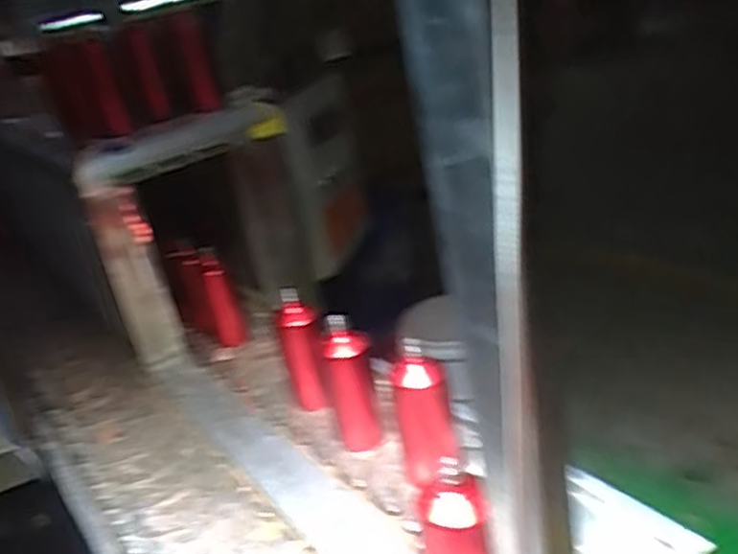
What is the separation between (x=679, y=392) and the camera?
1.834 meters

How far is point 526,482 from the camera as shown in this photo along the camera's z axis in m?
0.457

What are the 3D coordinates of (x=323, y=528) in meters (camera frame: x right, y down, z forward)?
(-0.059, 0.327, 0.912)

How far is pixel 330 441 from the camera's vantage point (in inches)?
41.91

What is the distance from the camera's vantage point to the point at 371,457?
40.45 inches

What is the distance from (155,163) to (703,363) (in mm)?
1479

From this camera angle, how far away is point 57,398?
1.302m

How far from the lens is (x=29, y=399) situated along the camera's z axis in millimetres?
1304

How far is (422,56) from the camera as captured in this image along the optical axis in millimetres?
378

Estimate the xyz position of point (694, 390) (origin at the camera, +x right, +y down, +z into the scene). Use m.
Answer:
(0.853, 0.298, 1.837)

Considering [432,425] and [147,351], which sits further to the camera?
[147,351]

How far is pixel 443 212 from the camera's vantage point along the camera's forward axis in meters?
0.416

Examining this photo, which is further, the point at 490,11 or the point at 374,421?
the point at 374,421

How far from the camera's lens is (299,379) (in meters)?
1.134

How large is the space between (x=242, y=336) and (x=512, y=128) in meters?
1.101

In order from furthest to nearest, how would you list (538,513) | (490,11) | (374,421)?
(374,421), (538,513), (490,11)

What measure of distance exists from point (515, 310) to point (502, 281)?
0.023 m

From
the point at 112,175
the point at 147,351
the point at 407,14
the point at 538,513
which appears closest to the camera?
the point at 407,14

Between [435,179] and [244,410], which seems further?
[244,410]

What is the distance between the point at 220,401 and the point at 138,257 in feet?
0.962

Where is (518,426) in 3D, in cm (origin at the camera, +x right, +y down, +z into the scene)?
(9.2, 9.2, 43.5)

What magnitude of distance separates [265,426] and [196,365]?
259mm

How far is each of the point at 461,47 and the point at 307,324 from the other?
2.494ft
